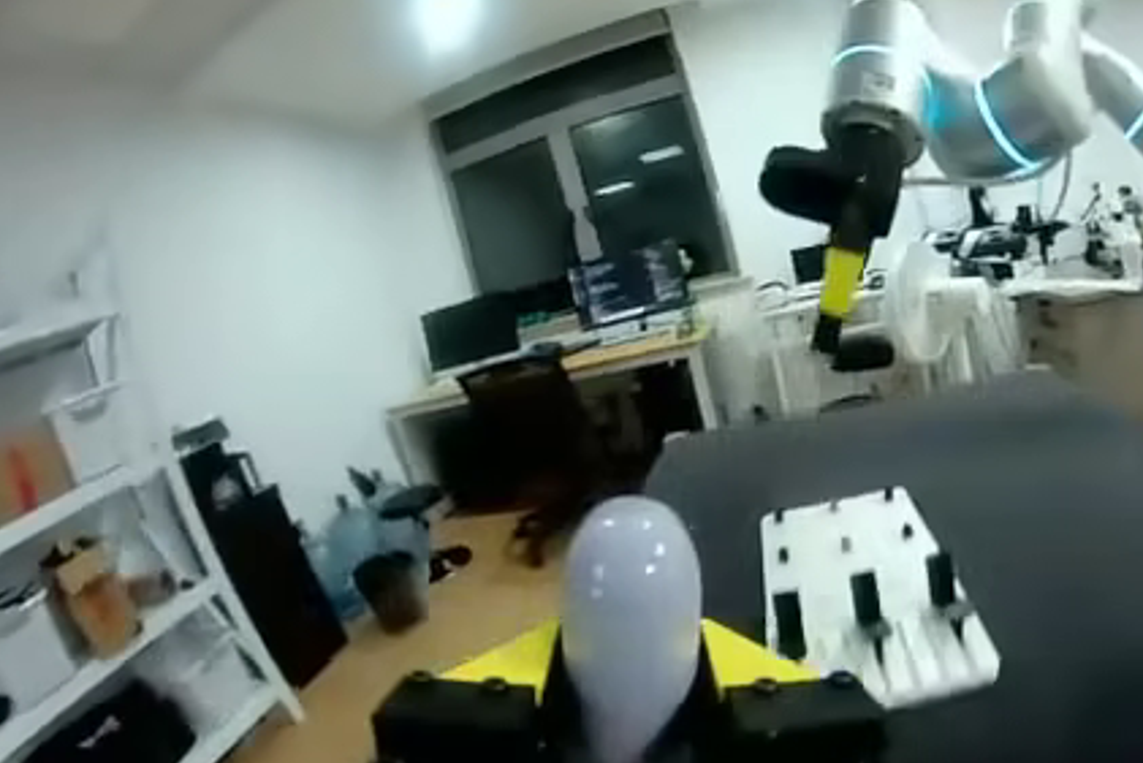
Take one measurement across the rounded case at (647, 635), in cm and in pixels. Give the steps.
Physical size ~ 2.4 cm
Edge pixels: (560, 635), (699, 635)
Size in pixels = 699 - 560 = 139 px
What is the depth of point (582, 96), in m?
2.99
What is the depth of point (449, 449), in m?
3.15
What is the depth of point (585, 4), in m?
2.34
